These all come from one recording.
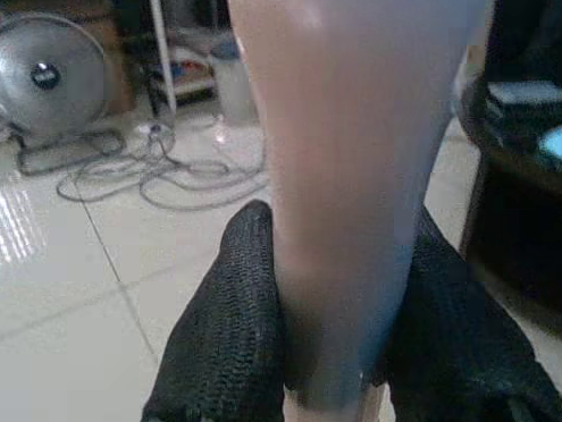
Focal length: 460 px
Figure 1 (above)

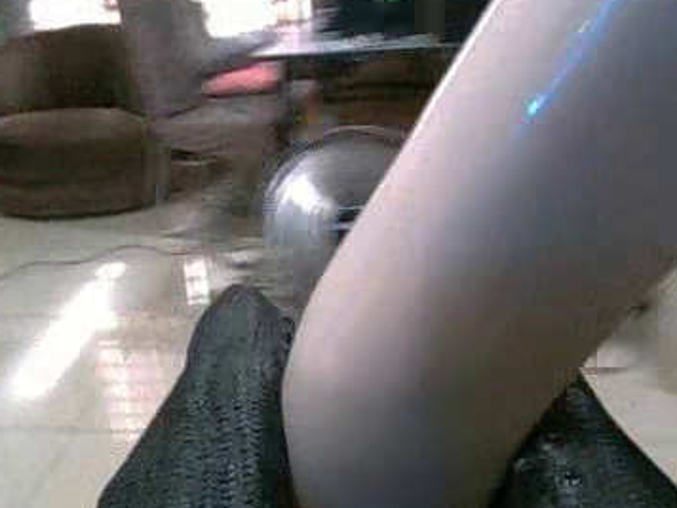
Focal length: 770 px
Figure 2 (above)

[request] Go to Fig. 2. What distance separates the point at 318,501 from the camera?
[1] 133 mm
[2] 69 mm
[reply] 2
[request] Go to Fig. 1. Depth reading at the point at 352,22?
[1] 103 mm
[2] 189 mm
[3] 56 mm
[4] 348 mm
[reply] 3
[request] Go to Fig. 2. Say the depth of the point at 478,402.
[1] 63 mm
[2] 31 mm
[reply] 1
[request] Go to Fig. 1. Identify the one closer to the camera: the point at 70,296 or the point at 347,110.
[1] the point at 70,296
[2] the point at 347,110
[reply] 2
